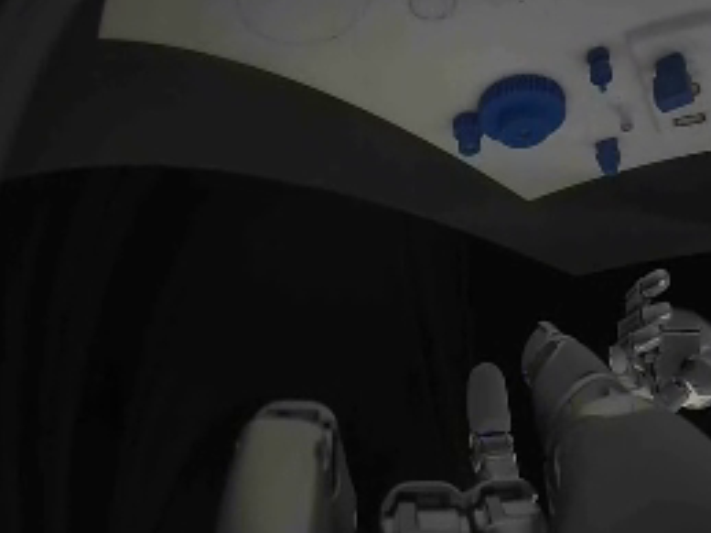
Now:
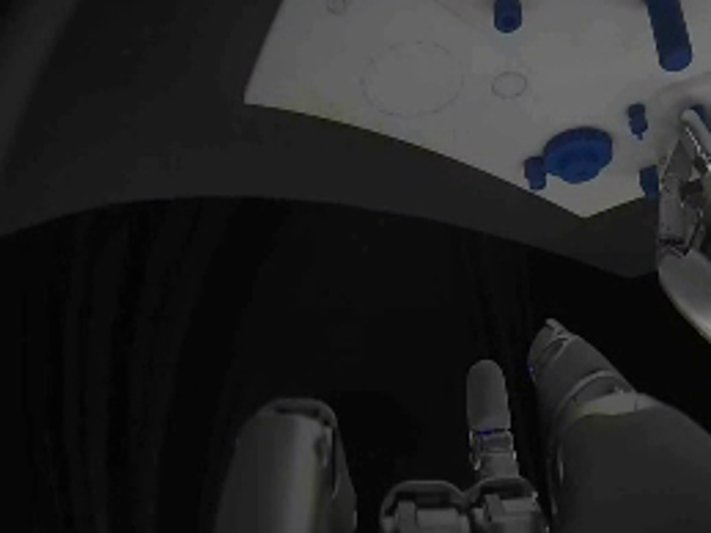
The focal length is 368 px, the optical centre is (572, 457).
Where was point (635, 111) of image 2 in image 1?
[597, 56]
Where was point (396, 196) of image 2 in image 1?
[298, 161]
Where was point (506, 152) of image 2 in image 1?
[429, 103]
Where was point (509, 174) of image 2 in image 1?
[434, 134]
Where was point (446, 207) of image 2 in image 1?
[360, 178]
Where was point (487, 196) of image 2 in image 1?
[410, 165]
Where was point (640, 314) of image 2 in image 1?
[585, 314]
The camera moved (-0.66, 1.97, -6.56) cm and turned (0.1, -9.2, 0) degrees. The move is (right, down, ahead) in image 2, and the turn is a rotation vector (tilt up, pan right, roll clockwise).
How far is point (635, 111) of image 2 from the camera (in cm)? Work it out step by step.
Same point in image 1: (597, 56)
Lens distortion: too large to triangulate
Depth by eye ≈ 23.0 cm
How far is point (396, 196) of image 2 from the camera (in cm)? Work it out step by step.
Same point in image 1: (298, 161)
Lens distortion: too large to triangulate
Depth by eye ≈ 29.8 cm
